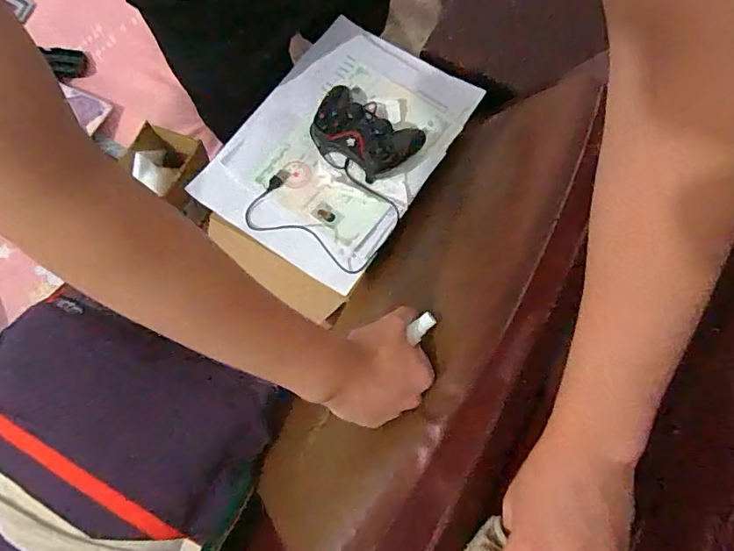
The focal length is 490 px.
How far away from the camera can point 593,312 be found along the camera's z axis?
31.1cm

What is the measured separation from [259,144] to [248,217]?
0.111m

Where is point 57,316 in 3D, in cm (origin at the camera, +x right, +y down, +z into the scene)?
(-45.5, 6.0, 71.7)

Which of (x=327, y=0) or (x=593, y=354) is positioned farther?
(x=327, y=0)

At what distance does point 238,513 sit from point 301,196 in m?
0.410

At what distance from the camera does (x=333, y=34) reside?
752mm

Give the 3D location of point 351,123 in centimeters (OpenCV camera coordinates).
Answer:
(-2.1, -20.5, 65.7)

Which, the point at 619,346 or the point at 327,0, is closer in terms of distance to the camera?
the point at 619,346

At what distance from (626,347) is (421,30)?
1504 mm

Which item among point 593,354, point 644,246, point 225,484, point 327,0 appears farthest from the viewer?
point 327,0

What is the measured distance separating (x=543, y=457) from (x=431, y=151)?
46.5 cm

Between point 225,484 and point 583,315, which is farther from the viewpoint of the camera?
point 225,484

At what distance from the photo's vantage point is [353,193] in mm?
650

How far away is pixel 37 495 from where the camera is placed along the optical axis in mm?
544

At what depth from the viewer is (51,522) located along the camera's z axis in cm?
53.2

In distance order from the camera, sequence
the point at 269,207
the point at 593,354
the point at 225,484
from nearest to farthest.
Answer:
the point at 593,354 < the point at 225,484 < the point at 269,207

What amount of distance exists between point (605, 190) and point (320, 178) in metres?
0.448

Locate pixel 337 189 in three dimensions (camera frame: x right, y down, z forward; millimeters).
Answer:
(-40, -119, 669)

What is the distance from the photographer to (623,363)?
0.296 m

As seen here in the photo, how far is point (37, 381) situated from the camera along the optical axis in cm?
63.6

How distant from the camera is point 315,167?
684 millimetres

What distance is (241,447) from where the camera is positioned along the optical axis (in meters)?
0.616

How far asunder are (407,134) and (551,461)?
1.512 feet
